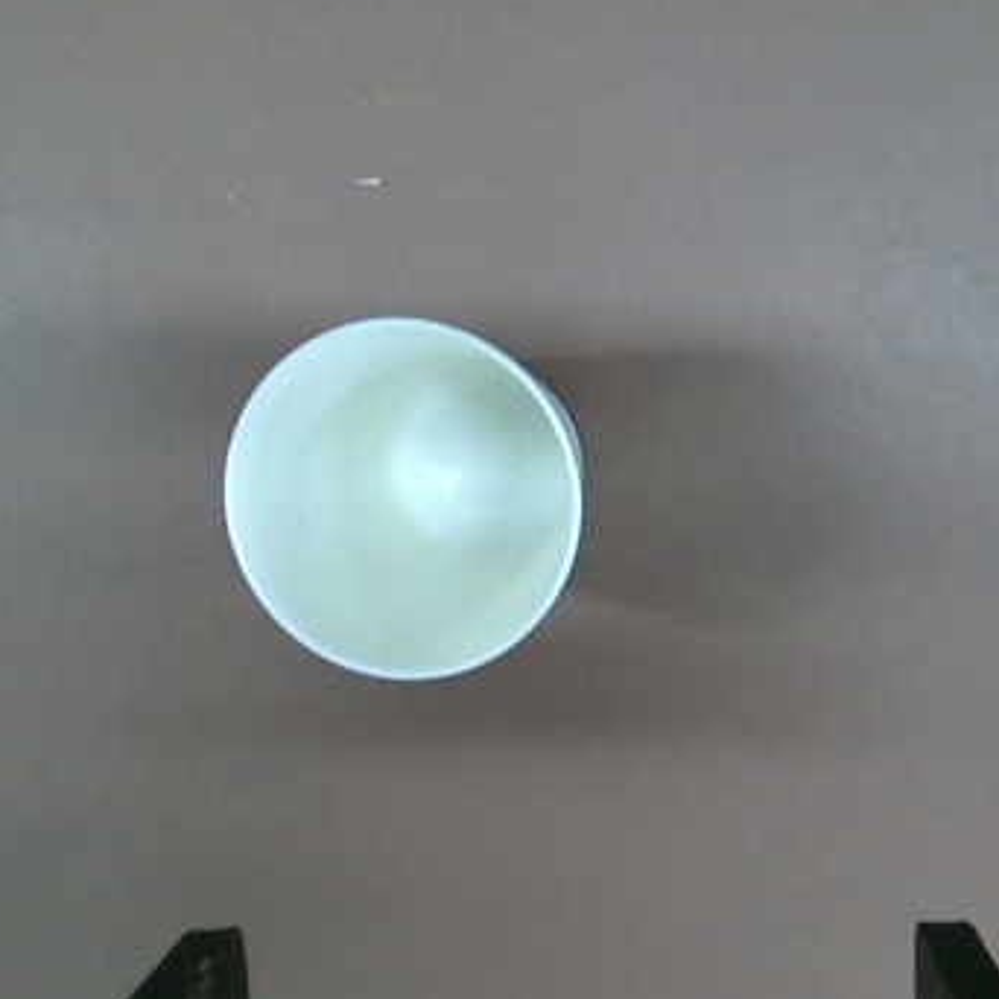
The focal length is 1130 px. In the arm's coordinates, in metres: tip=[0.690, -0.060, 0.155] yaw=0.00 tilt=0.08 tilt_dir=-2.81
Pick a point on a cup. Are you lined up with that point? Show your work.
Cup: at (407, 498)
Spot straight below the gripper: (656, 661)
Offset right in the picture ≈ -0.069 m
Offset up in the picture ≈ 0.047 m
Picture right, in the arm's axes = (cos(yaw), sin(yaw)) = (cos(0.00), sin(0.00)) = (1.000, 0.000)
Picture up, in the arm's axes = (-sin(yaw), cos(yaw)) = (0.000, 1.000)
Move = offset right * picture right + offset up * picture up = -0.069 * (1.000, 0.000) + 0.047 * (0.000, 1.000) = (-0.069, 0.047) m
Target = tip + move = (0.690, -0.060) + (-0.069, 0.047) = (0.621, -0.013) m
Length of the move = sqrt((-0.069)^2 + 0.047^2) = 0.083 m
Lined up (within 0.02 m)? 0.083 >= 0.02, so no
